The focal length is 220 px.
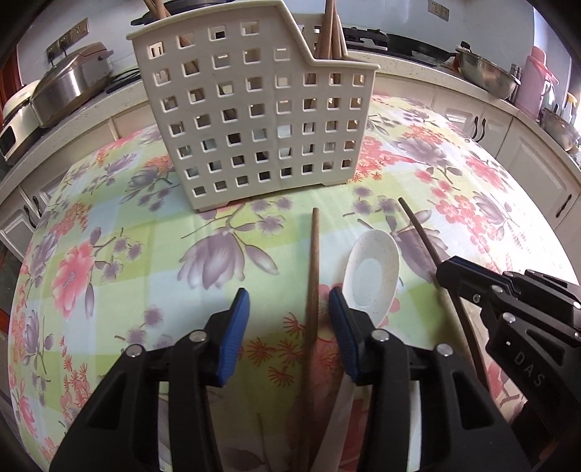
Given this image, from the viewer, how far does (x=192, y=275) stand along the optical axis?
0.464 ft

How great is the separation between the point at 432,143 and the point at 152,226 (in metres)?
0.36

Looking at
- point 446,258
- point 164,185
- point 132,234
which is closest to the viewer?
point 446,258

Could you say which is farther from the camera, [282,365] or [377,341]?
[282,365]

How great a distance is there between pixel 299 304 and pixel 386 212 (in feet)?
0.34

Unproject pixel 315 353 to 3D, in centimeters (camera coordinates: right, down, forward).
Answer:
(1.4, 6.3, 11.1)

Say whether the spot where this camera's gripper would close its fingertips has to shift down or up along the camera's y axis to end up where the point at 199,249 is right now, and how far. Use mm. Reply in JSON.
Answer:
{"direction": "up", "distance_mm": 27}

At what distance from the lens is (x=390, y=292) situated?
122 mm

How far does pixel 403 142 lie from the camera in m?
0.25

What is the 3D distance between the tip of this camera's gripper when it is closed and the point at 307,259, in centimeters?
3.0

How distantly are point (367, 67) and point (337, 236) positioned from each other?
0.396 feet

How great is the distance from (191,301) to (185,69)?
0.14 m

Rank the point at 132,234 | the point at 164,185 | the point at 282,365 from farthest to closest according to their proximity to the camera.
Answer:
1. the point at 164,185
2. the point at 132,234
3. the point at 282,365

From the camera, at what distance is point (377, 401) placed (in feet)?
0.15

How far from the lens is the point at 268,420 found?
88 millimetres

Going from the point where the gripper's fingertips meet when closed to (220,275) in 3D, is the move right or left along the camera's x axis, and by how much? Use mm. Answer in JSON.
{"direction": "left", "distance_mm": 45}

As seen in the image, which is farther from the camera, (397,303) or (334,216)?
(334,216)

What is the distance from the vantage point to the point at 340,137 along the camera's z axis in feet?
0.49

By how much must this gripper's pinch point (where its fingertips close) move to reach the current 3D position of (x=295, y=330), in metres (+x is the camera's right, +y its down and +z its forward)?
(0.004, 0.017, -0.010)

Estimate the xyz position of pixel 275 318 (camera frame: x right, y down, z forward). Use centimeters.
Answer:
(-0.8, 4.6, 12.4)

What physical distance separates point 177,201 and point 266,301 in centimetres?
12.8

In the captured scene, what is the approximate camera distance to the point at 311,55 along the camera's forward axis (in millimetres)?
95

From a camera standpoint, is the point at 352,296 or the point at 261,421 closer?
the point at 261,421

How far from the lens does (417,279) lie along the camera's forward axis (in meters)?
0.14

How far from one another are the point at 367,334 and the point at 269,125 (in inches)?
5.10

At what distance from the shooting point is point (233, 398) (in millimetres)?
96

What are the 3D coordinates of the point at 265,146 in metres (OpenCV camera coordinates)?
(-0.016, -0.063, 0.143)
